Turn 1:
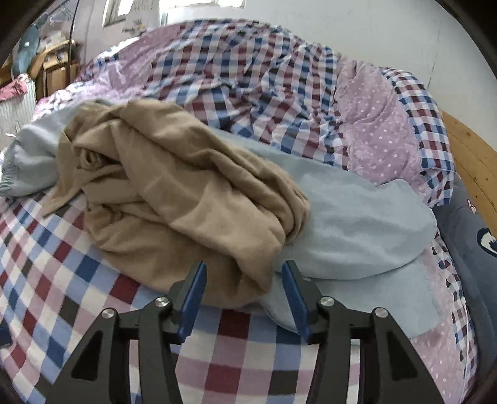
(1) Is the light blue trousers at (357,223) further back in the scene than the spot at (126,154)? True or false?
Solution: True
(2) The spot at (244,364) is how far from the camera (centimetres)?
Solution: 11.6 cm
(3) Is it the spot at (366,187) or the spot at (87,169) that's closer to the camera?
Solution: The spot at (87,169)
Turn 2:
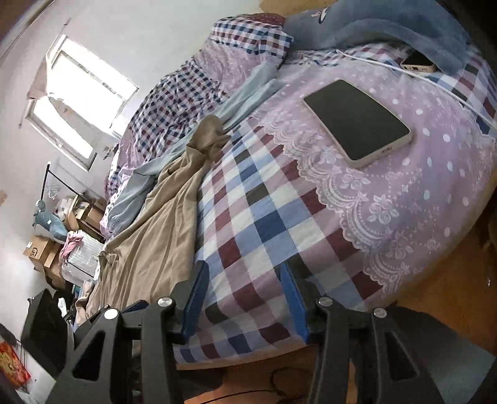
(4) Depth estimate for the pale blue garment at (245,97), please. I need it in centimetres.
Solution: 48.5 cm
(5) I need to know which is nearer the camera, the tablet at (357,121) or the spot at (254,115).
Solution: The tablet at (357,121)
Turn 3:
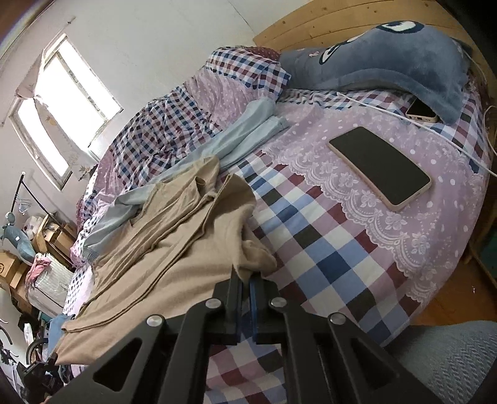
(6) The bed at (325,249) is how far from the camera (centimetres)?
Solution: 17.8 cm
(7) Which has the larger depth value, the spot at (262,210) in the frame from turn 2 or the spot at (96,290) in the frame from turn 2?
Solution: The spot at (96,290) in the frame from turn 2
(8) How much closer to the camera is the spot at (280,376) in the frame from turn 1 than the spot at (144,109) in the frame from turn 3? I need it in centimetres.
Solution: 76.0 cm
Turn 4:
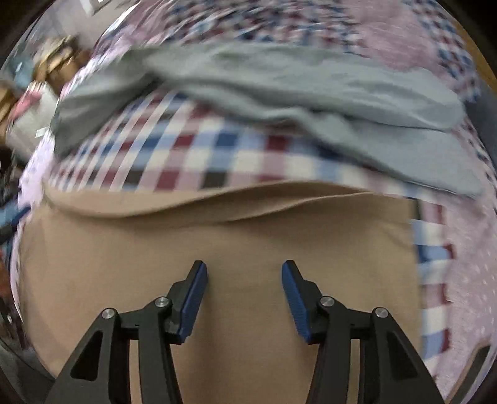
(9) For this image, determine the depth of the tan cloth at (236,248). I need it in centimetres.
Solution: 13.3 cm
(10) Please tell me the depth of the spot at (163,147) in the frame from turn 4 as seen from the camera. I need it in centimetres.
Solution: 19.5 cm
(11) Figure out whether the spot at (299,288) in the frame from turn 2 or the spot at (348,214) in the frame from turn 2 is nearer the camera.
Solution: The spot at (299,288) in the frame from turn 2
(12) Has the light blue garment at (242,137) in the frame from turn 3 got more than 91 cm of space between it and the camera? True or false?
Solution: False
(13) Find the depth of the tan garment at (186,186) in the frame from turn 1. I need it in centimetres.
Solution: 14.7 cm
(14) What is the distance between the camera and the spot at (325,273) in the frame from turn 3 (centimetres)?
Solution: 16.1 cm
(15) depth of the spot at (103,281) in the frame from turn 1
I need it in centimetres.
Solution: 13.1 cm
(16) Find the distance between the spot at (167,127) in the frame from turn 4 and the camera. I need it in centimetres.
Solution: 21.0 cm
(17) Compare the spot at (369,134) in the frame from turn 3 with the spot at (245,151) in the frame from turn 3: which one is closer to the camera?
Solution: The spot at (369,134) in the frame from turn 3
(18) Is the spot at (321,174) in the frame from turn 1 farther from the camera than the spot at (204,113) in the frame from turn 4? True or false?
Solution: True
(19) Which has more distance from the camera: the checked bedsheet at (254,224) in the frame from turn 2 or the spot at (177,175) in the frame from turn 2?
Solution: The spot at (177,175) in the frame from turn 2
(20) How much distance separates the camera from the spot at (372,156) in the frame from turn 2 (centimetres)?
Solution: 13.4 cm
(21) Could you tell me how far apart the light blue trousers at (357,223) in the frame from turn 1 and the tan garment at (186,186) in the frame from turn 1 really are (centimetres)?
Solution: 21.6 cm
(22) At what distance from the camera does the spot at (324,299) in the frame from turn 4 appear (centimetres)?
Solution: 7.5 cm
